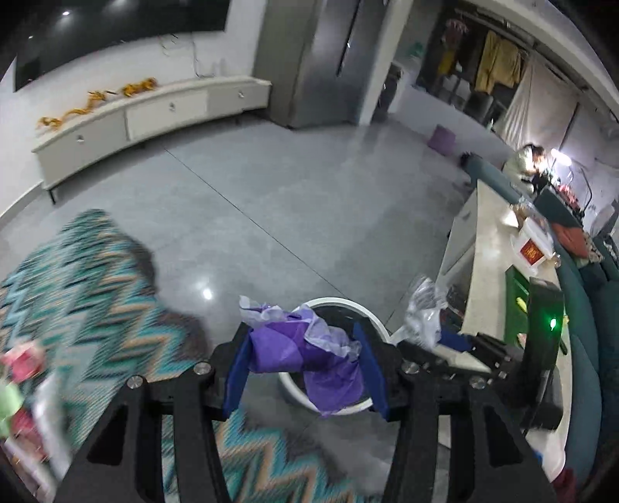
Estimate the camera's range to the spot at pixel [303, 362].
99 millimeters
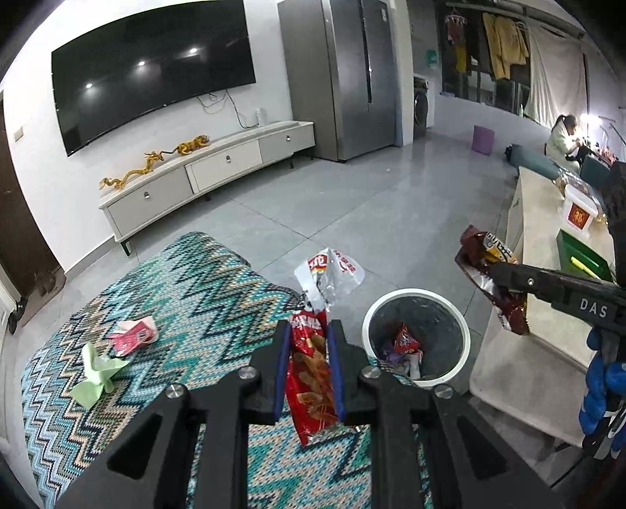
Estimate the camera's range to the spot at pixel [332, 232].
1210 millimeters
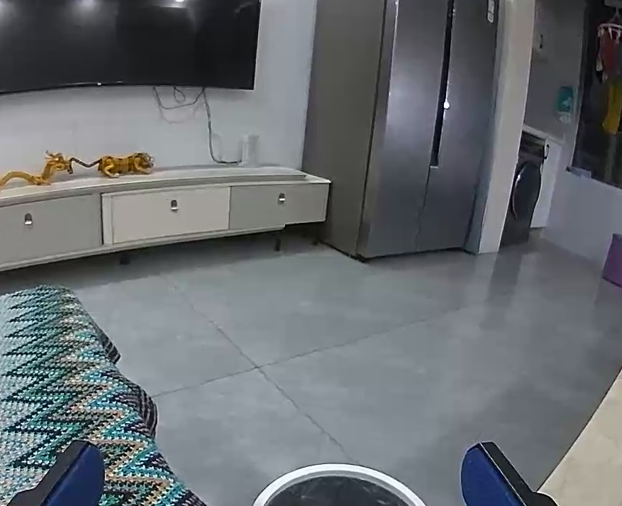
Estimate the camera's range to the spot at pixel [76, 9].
1476 millimeters
